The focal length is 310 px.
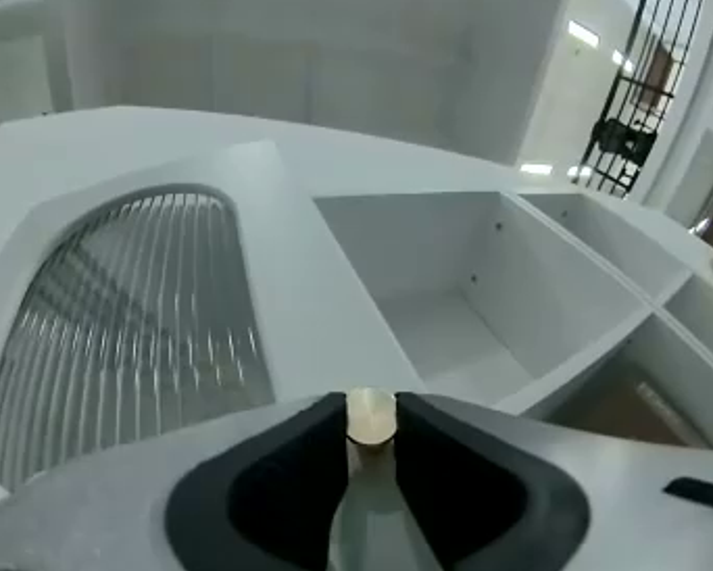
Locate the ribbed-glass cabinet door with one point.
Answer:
[117, 336]

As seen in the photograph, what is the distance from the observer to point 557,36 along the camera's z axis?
10.690 ft

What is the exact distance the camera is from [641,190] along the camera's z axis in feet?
9.415

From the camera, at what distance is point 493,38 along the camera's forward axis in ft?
12.104

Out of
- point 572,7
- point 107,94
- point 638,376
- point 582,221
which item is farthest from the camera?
point 572,7

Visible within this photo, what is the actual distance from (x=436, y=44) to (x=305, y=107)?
225.5 cm

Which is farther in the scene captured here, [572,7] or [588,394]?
[572,7]

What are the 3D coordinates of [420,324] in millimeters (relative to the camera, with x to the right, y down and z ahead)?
(120, 74, 591)

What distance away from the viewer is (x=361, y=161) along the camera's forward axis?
3.929 ft

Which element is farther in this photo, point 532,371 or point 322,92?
point 322,92

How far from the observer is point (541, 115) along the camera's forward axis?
14.216 feet

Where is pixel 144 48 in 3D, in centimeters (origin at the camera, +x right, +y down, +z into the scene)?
(-267.4, -283.2, 280.5)

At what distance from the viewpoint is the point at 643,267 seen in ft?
1.714

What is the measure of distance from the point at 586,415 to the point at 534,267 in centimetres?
24.6

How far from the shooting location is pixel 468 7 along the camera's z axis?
3441 millimetres

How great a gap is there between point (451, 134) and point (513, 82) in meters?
1.406

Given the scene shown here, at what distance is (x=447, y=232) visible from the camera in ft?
1.749

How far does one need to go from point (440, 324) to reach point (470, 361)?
92mm
